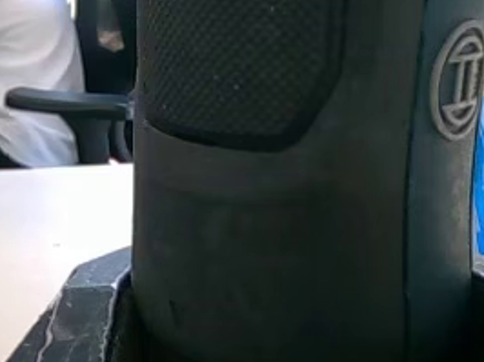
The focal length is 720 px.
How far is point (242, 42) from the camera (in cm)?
6.2
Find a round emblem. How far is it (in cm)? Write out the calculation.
Position in the image: (457, 73)
Endpoints: (451, 140), (462, 25)
Size in the image = sqrt((462 - 451)**2 + (140 - 25)**2) = 116 px
Real size ~ 1.1 cm
Distance = focal length * real size / size in the image = 720 * 1.1 / 116 = 6.8 cm
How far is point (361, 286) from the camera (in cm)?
6.7
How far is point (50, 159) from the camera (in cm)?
134.6
